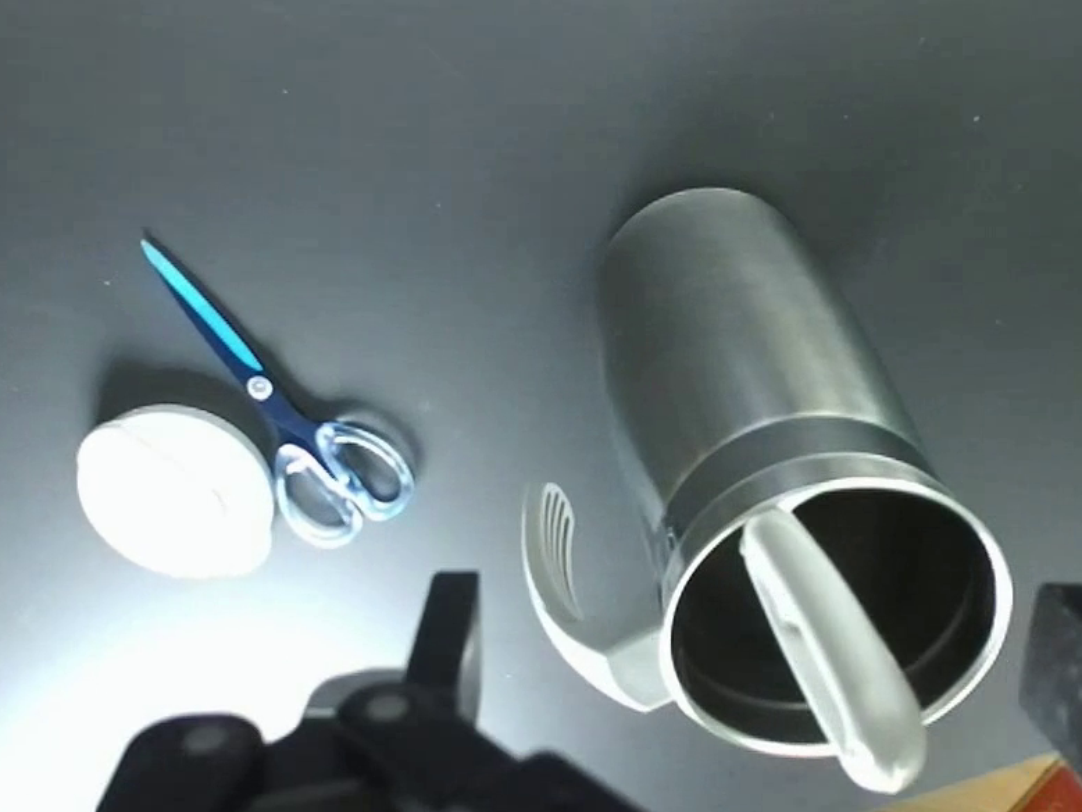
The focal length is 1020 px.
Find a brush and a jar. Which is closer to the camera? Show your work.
Brush: at (839, 652), depth ≈ 18.0 cm
Jar: at (759, 355), depth ≈ 28.6 cm
Comparison: 18.0 < 28.6
Closer: brush
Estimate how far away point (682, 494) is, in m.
0.261
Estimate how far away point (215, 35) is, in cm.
39.1
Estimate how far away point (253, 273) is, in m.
0.437
